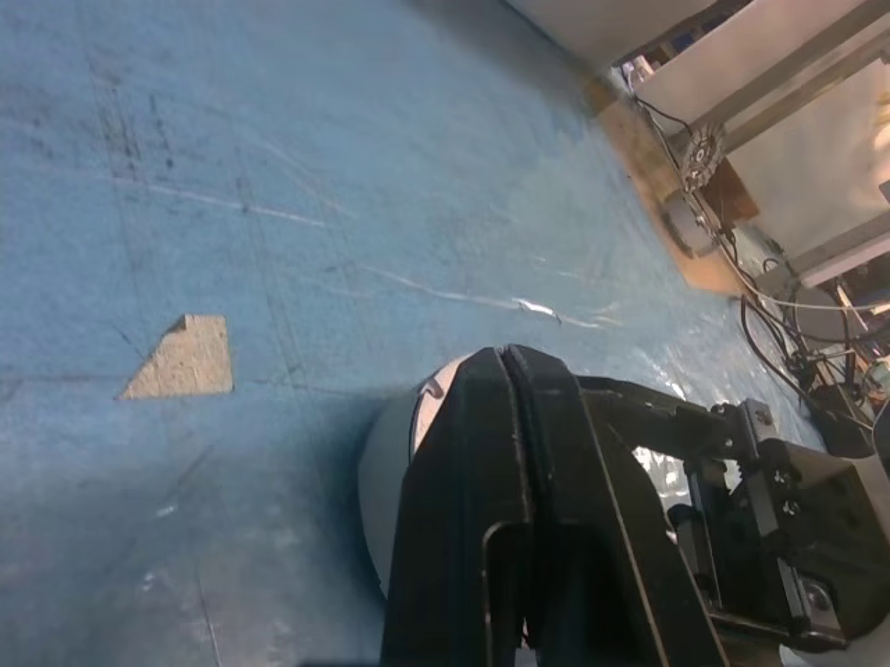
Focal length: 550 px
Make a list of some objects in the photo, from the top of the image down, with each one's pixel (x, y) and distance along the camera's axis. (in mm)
1. metal gear: [704, 152]; 720 mm
2. beige tape piece: [192, 357]; 152 mm

